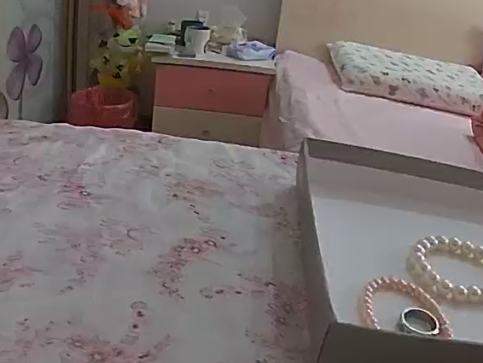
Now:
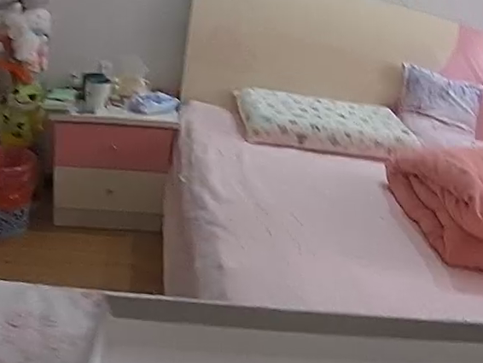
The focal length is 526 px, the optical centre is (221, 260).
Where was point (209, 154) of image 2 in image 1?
[308, 97]
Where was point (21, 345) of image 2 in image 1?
[231, 177]
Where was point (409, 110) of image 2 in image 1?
out of view
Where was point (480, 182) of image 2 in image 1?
out of view
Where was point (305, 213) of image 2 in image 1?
hidden
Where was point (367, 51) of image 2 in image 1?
[453, 13]
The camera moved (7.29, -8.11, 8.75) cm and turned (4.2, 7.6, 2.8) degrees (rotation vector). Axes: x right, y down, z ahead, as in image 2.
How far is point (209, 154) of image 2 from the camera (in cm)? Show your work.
Match in image 1: (308, 97)
Lens distortion: too large to triangulate
Estimated depth ≈ 159.2 cm
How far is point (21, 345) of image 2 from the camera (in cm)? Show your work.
Match in image 1: (231, 177)
Lens distortion: too large to triangulate
Estimated depth ≈ 29.1 cm
